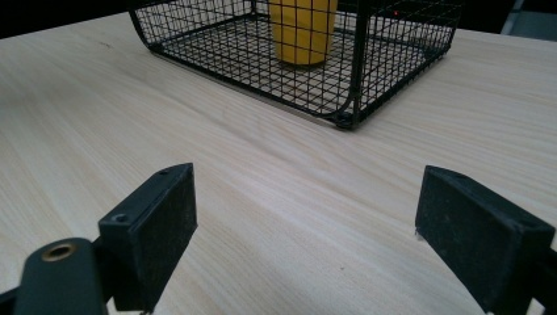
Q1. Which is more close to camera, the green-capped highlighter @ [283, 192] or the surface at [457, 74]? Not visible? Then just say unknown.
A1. unknown

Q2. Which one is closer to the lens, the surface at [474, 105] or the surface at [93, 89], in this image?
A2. The surface at [474, 105]

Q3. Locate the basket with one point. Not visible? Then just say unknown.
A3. [348, 99]

